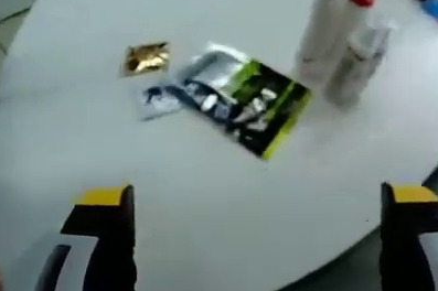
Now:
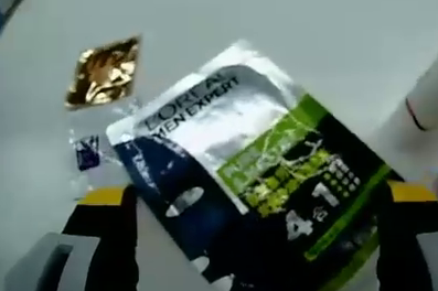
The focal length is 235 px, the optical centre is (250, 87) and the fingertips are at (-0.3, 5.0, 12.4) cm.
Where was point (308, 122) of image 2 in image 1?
[254, 69]
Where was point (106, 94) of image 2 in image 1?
[151, 68]
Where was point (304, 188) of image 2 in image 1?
[258, 92]
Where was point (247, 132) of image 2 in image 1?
[227, 74]
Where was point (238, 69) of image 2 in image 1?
[219, 52]
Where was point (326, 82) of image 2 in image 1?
[269, 56]
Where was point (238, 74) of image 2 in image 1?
[219, 54]
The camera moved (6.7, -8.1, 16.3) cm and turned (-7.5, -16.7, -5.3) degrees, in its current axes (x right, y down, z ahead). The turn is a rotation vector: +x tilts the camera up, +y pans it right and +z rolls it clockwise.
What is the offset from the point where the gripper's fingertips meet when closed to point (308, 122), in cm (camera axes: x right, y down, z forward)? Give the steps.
In image 1: (254, 69)
Lens distortion: small
Without the rotation = (254, 69) rotated by (7.5, 16.7, 5.3) degrees = (329, 39)
Shift in y = 39 - 122 = -83 px
Pixels from centre = 39 - 87 = -48 px
Depth = (focal length * move down - pixels from centre * move ahead) / shift = (235 * (-8.1) - (-48) * 16.3) / (-83) = (-1903.5 - (-782.4)) / (-83) = -1121.1 / (-83) = 13.5 cm
Right of the camera: about 3.5 cm
Down from the camera: about 2.1 cm
Offset = (right, down, depth) - fingertips = (3.5, 2.1, 13.5) - (-0.3, 5.0, 12.4) = (3.8, -2.9, 1.1) cm
Between the fingers? no
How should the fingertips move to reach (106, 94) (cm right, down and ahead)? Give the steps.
In image 1: (151, 68)
Lens distortion: large, but it mostly cancels out here
Without the rotation = (151, 68) rotated by (7.5, 16.7, 5.3) degrees = (227, 33)
Shift in x = 227 - 106 = 121 px
Pixels from centre = 227 - 250 = -23 px
Depth = (focal length * move right - pixels from centre * move ahead) / shift = (235 * 6.7 - (-23) * 16.3) / 121 = (1574.5 - (-374.9)) / 121 = 1949.4 / 121 = 16.1 cm
Right of the camera: about -11.4 cm
Down from the camera: about 0.6 cm
Offset = (right, down, depth) - fingertips = (-11.4, 0.6, 16.1) - (-0.3, 5.0, 12.4) = (-11.1, -4.4, 3.7) cm
Between the fingers? no
